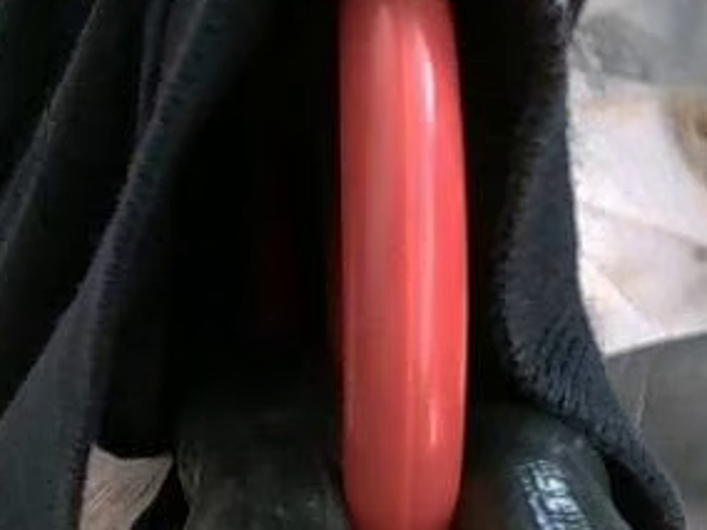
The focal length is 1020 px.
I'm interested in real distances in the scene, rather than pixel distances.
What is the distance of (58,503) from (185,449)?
16 millimetres

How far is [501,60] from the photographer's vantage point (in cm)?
7.1

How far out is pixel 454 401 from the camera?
6.8cm

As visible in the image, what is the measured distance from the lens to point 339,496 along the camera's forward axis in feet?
0.229

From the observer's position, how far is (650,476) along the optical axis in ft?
0.274

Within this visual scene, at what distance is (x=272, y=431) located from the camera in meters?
0.076

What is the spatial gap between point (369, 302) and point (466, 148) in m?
0.016

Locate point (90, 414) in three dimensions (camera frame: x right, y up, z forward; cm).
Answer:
(-2.2, -1.3, 8.3)

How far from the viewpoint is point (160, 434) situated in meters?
0.101

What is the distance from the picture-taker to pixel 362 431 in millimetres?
67

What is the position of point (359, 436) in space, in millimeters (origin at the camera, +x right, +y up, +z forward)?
(0, -12, 68)

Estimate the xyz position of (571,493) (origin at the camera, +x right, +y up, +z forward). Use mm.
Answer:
(15, -16, 68)

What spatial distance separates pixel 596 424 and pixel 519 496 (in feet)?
0.052

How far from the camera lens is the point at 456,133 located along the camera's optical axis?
0.222 feet

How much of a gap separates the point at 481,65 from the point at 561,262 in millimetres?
17

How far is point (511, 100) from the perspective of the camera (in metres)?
0.072
